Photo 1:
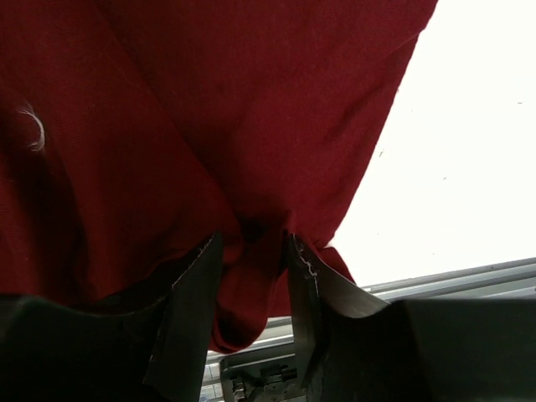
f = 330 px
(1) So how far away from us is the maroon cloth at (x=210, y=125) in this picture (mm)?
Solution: The distance between the lens and the maroon cloth at (x=210, y=125) is 145 millimetres.
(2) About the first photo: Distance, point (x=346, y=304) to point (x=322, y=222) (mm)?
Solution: The actual distance between point (x=346, y=304) and point (x=322, y=222) is close to 116 millimetres.
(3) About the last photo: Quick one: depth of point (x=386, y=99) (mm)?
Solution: Measured from the camera, point (x=386, y=99) is 155 millimetres away.
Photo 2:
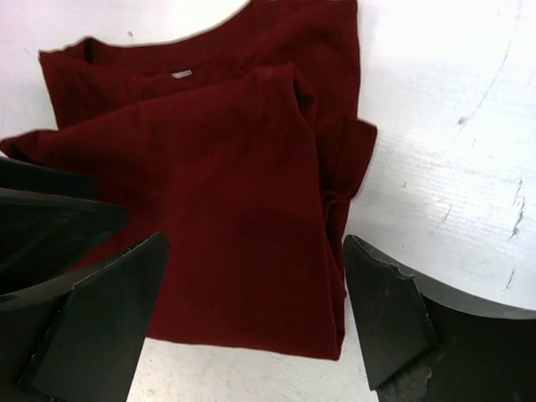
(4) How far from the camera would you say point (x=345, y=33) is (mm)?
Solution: The distance from the camera to point (x=345, y=33) is 211 millimetres.
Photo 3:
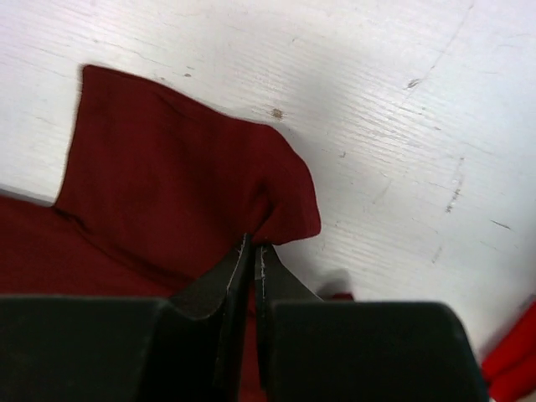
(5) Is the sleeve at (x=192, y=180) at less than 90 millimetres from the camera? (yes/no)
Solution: No
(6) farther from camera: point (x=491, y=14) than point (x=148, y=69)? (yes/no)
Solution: No
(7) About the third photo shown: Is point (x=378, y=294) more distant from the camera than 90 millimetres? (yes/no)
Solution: Yes
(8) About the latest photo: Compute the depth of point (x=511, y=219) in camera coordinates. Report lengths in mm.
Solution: From where the picture was taken, point (x=511, y=219) is about 187 millimetres away.
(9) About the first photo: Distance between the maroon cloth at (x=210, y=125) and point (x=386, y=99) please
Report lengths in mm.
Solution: The real-world distance between the maroon cloth at (x=210, y=125) and point (x=386, y=99) is approximately 84 millimetres.
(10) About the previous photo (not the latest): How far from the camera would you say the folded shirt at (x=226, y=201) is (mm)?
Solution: The folded shirt at (x=226, y=201) sits 231 millimetres from the camera.
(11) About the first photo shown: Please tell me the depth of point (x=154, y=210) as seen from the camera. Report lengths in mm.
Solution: Measured from the camera, point (x=154, y=210) is 133 millimetres away.
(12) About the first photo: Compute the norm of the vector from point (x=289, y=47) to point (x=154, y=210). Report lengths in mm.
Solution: As the crow flies, point (x=289, y=47) to point (x=154, y=210) is 86 millimetres.
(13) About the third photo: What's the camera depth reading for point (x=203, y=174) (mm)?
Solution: In camera coordinates, point (x=203, y=174) has a depth of 200 millimetres.
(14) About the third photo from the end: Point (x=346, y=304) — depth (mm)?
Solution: Measured from the camera, point (x=346, y=304) is 72 millimetres away.
